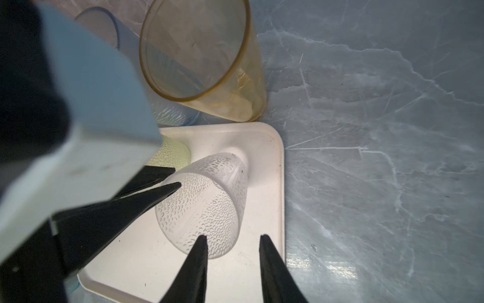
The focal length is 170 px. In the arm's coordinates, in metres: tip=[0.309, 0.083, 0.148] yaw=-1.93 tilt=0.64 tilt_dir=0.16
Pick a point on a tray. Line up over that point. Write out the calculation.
Tray: pixel (131, 273)
Where the gripper would land: (270, 196)
Gap right in the picture ≈ -0.238 m
Gap up in the picture ≈ -0.134 m
Picture right, in the arm's axes = (cos(yaw), sin(yaw)) = (cos(-1.93), sin(-1.93)) = (-0.352, -0.936)
Picture up, in the arm's axes = (-sin(yaw), cos(yaw)) = (0.936, -0.352)
Move = gap right * picture right + gap up * picture up = -0.238 * (-0.352, -0.936) + (-0.134) * (0.936, -0.352) = (-0.042, 0.270) m
Target = tip + move = (0.309, 0.083) + (-0.042, 0.270) = (0.267, 0.353) m
Length of the move = sqrt((-0.042)^2 + 0.270^2) = 0.273 m
Lined up before the move (within 0.02 m)? 0.273 >= 0.02, so no
